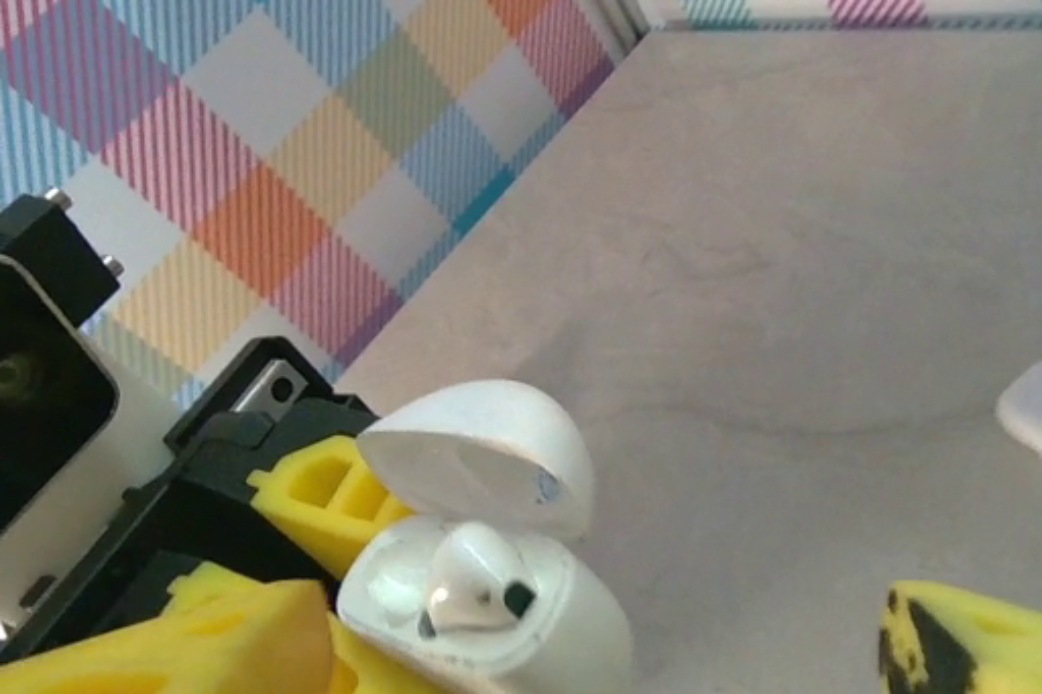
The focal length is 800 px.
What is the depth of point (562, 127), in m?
0.791
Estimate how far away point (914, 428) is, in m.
0.404
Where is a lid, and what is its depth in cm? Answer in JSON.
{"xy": [477, 450], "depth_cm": 11.0}
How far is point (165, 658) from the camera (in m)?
0.071
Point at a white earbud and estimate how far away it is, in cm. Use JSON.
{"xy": [477, 583], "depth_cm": 10.3}
